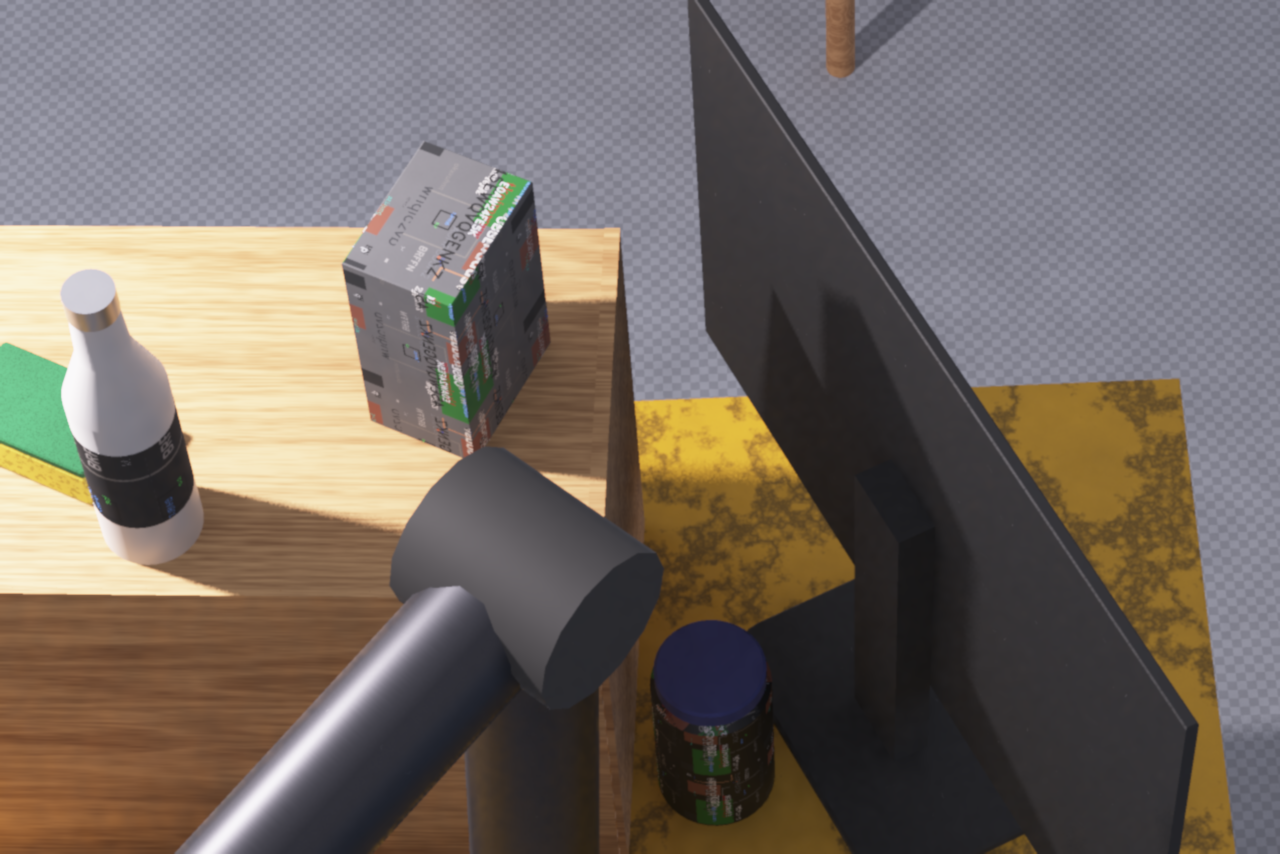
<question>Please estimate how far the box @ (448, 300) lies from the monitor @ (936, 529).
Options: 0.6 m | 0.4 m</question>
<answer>0.4 m</answer>
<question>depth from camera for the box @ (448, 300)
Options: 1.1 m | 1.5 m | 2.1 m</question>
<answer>2.1 m</answer>
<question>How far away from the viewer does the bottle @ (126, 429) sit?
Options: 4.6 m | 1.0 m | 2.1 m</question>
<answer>2.1 m</answer>
